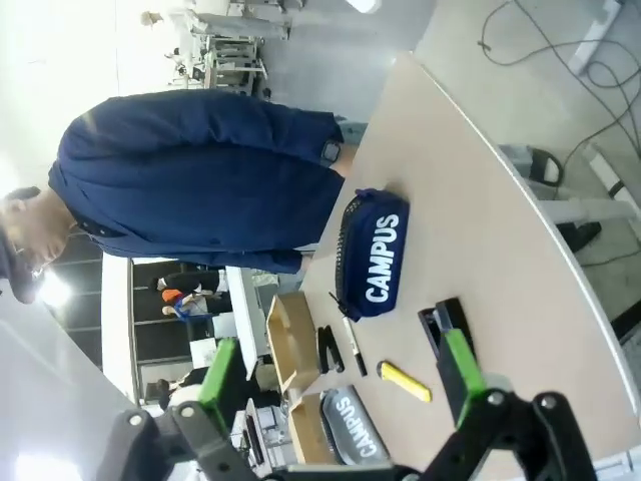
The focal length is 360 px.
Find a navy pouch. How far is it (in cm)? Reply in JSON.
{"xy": [373, 256], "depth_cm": 55.5}
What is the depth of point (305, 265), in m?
1.011
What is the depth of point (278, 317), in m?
1.102
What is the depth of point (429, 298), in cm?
50.8
